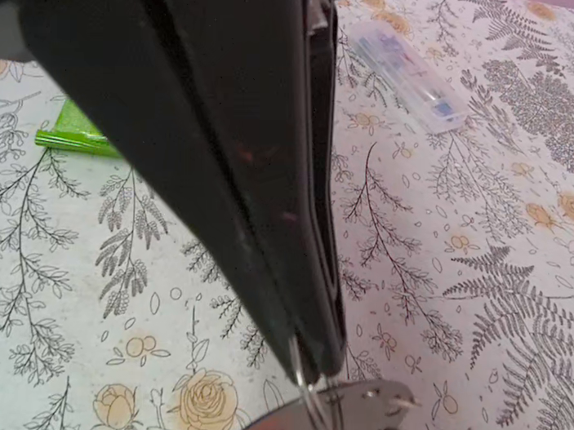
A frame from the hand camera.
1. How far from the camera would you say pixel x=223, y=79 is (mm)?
87
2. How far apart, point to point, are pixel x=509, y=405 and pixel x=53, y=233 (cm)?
25.6
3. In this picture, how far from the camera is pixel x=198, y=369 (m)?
0.273
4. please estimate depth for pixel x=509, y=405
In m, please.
0.297
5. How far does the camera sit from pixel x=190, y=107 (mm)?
91
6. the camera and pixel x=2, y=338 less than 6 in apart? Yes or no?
No
